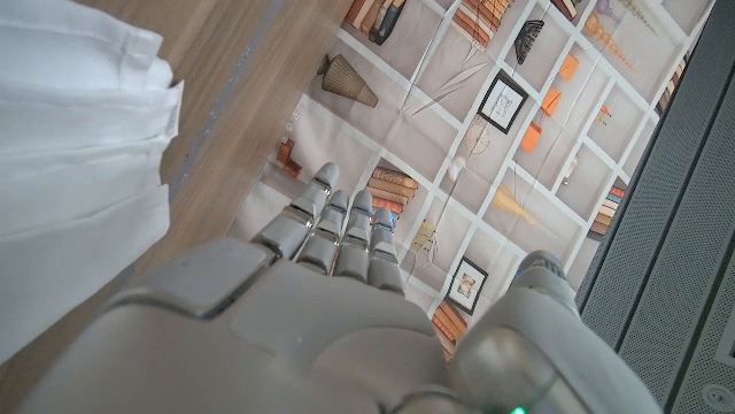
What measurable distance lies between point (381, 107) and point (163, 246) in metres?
0.451

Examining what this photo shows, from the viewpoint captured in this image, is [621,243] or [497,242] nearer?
[497,242]

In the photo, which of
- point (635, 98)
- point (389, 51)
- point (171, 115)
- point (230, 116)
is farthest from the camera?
point (635, 98)

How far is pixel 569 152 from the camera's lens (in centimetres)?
67.6

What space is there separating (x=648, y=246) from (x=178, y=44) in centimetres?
181.3

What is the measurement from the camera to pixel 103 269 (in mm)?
163

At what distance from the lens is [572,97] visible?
2.175 ft

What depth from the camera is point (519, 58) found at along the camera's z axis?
62.2 cm

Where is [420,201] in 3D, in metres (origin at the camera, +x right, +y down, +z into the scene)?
(0.114, -0.031, 0.598)

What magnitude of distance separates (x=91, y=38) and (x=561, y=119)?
2.749ft

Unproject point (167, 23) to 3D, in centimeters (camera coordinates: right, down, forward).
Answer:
(-12.3, -10.7, 15.3)

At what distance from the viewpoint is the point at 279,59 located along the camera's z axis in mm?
327

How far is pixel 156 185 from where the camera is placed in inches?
7.46

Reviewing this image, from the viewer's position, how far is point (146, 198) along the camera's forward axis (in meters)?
0.178

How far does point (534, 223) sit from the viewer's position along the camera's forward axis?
67.4cm

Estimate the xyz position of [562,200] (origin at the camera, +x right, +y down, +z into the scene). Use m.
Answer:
(0.510, -0.038, 0.685)

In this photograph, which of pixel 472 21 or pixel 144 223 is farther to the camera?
pixel 472 21

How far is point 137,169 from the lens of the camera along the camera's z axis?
0.535 ft

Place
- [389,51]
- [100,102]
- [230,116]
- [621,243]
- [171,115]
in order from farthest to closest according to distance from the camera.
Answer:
1. [621,243]
2. [389,51]
3. [230,116]
4. [171,115]
5. [100,102]

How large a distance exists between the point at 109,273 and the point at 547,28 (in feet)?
2.932

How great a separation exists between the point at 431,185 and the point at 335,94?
28.1 centimetres

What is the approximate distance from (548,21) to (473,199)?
0.447 metres

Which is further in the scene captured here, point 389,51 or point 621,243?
point 621,243
